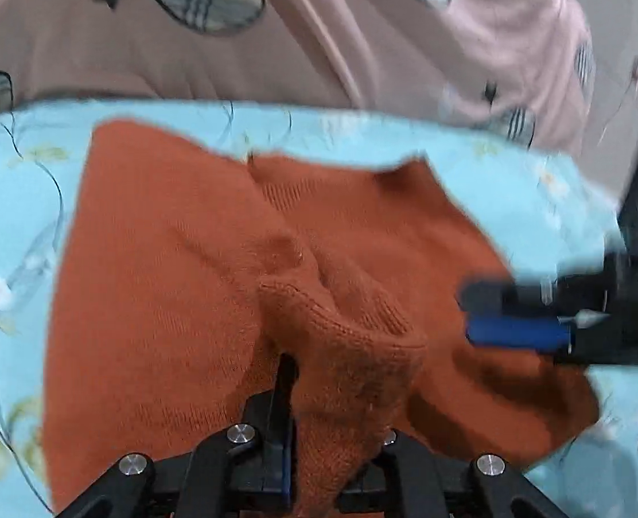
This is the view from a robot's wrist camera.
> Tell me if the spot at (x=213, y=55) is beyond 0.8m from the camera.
No.
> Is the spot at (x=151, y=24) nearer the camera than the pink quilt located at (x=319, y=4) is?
Yes.
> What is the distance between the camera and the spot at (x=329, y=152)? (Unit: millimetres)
373
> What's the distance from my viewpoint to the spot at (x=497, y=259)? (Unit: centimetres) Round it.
26
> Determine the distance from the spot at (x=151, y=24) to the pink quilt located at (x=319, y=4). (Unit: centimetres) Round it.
19
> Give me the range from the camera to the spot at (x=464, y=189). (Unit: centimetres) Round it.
38
